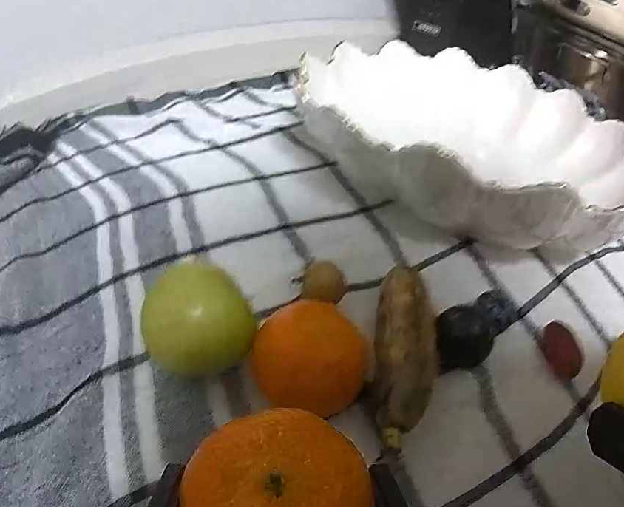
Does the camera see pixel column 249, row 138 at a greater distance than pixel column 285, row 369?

Yes.

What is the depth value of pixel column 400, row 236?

In camera coordinates, pixel column 400, row 236 has a depth of 27.5 cm.

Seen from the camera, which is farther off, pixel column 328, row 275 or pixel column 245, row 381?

Of pixel column 328, row 275 and pixel column 245, row 381, the one farther from the camera is pixel column 328, row 275.

